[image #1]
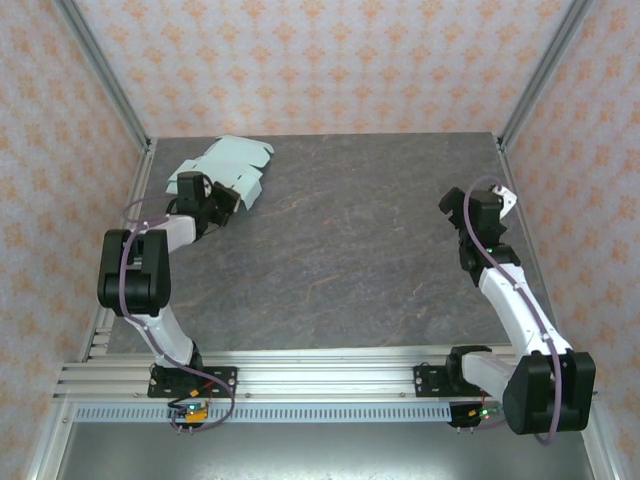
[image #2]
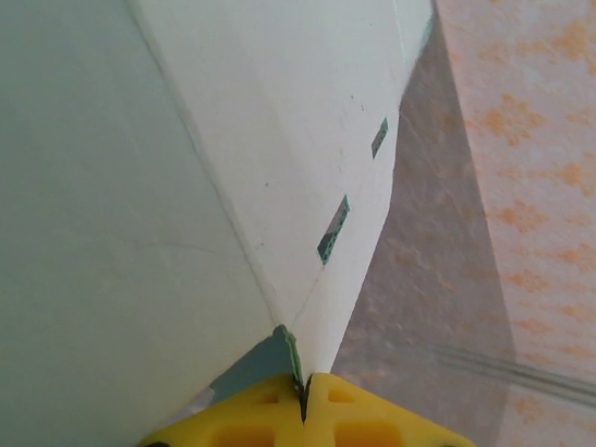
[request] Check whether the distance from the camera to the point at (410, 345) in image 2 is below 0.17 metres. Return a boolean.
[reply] false
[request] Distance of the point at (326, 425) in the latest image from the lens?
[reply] 0.067 metres
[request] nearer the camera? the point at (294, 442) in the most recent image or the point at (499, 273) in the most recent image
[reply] the point at (294, 442) in the most recent image
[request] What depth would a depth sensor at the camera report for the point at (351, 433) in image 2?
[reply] 0.069 metres
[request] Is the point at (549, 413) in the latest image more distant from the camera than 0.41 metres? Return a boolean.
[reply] true
